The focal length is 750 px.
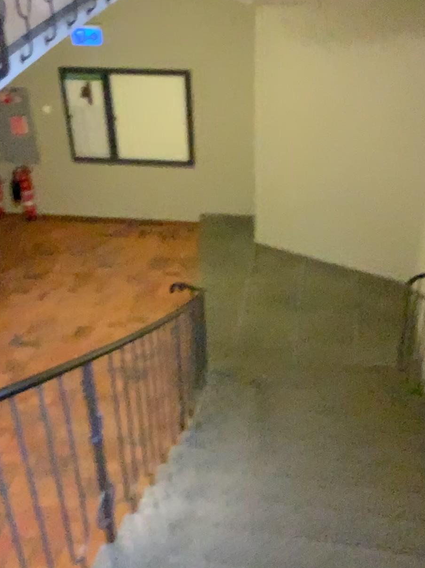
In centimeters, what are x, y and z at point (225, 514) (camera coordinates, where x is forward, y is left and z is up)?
(326, -6, -101)

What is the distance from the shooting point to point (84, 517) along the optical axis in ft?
8.54

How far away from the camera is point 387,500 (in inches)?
141

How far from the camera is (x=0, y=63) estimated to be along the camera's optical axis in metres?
3.38

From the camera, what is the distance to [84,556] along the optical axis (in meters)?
2.64

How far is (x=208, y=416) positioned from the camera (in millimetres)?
4794

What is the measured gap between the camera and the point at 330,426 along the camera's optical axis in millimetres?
4738

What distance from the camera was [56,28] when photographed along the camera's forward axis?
13.1 feet

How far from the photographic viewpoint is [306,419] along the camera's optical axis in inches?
191

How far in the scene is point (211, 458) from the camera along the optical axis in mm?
4003
